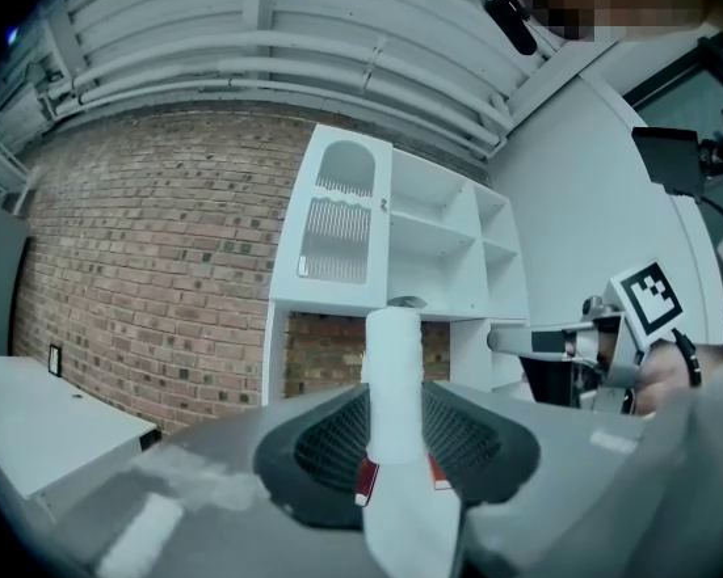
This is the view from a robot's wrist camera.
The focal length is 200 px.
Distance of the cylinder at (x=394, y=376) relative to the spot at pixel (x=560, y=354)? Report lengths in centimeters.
Best guess: 15.7 centimeters.
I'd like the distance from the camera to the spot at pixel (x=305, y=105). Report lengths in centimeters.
It's about 97.4 centimeters away.
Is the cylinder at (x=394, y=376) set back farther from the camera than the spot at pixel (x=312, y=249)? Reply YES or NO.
NO
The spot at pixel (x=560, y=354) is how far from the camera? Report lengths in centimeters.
Estimated at 12.0 centimeters.
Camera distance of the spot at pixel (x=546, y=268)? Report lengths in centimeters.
I'd estimate 78.5 centimeters.
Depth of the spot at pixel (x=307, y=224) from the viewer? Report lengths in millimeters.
Depth: 515 millimeters.
